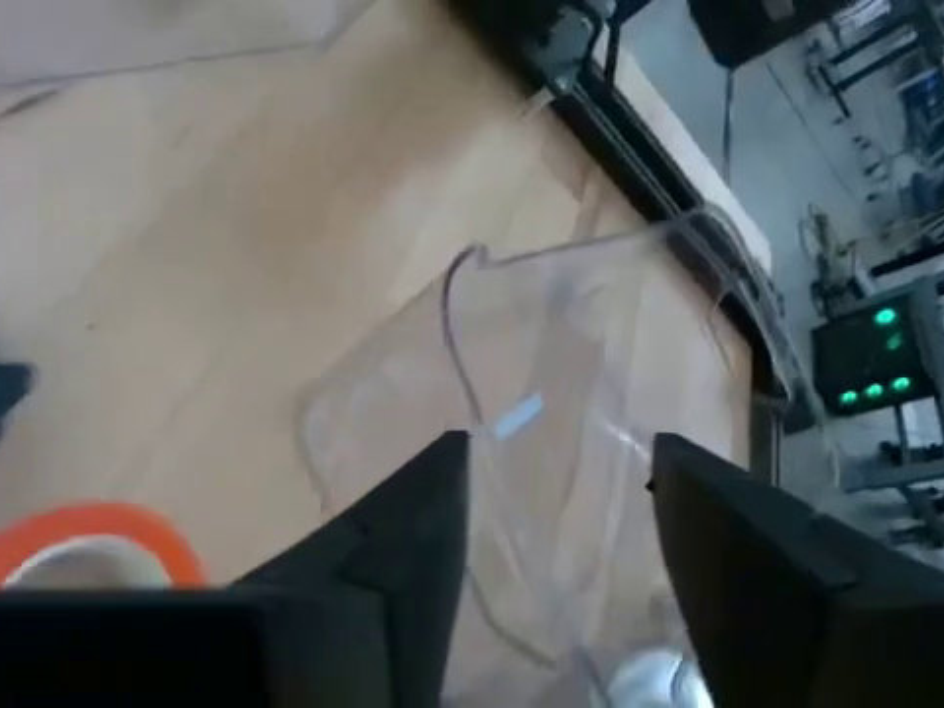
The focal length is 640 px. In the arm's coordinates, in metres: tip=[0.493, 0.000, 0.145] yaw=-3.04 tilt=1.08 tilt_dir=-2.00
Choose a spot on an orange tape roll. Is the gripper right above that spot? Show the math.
Orange tape roll: at (118, 531)
Going straight down, the gripper lands at: (204, 578)
Error right in the picture ~ -0.035 m
Error up in the picture ~ 0.005 m
Picture right, in the arm's axes = (cos(yaw), sin(yaw)) = (cos(-3.04), sin(-3.04)) = (-0.995, -0.101)
Picture up, in the arm's axes = (-sin(yaw), cos(yaw)) = (0.101, -0.995)
Move = error right * picture right + error up * picture up = -0.035 * (-0.995, -0.101) + 0.005 * (0.101, -0.995) = (0.035, -0.001) m
Target = tip + move = (0.493, 0.000) + (0.035, -0.001) = (0.528, -0.001) m
Distance to move = sqrt(0.035**2 + (-0.001)**2) = 0.035 m
Lined up (within 0.02 m)? 0.035 >= 0.02, so no
